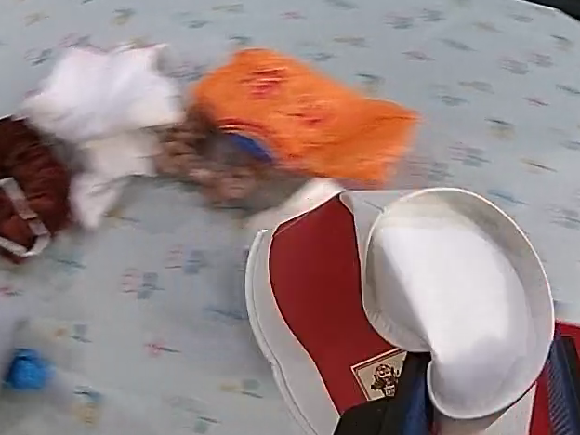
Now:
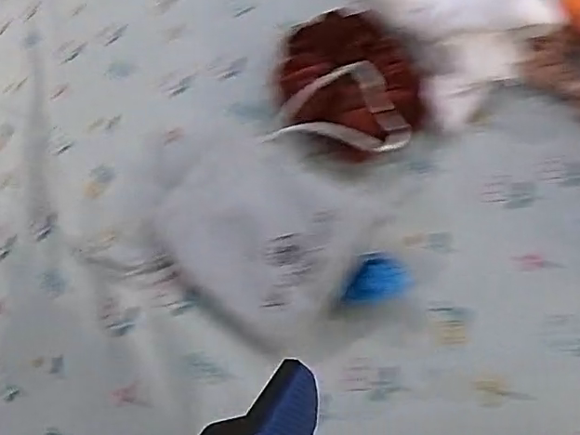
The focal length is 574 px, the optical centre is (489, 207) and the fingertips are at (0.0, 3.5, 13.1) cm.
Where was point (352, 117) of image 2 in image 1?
[10, 224]
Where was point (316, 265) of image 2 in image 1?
out of view
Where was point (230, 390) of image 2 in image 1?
out of view
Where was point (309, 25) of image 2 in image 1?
out of view
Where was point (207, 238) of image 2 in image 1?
out of view
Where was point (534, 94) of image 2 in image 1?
[170, 182]
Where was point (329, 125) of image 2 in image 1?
out of view
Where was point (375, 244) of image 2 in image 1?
[25, 342]
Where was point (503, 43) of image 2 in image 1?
[136, 139]
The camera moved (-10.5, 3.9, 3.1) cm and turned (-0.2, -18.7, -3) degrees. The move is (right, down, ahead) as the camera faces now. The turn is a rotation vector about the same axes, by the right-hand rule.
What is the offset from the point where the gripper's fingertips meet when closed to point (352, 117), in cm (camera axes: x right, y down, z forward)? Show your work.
Match in image 1: (10, 224)
Lens distortion: too large to triangulate
Estimated depth ≈ 26.1 cm
Right of the camera ≈ -6.4 cm
Down from the camera ≈ -4.2 cm
Offset = (right, down, depth) - fingertips = (-6.4, -4.2, 26.1) - (0.0, 3.5, 13.1) = (-6.4, -7.7, 13.0) cm
Between the fingers? no
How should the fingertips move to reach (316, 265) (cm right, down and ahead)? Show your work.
Match in image 1: out of view, so can't triangulate
Estimated depth ≈ 22.5 cm
Right of the camera ≈ -7.0 cm
Down from the camera ≈ 2.3 cm
Offset = (right, down, depth) - fingertips = (-7.0, 2.3, 22.5) - (0.0, 3.5, 13.1) = (-7.0, -1.2, 9.4) cm
Between the fingers? no
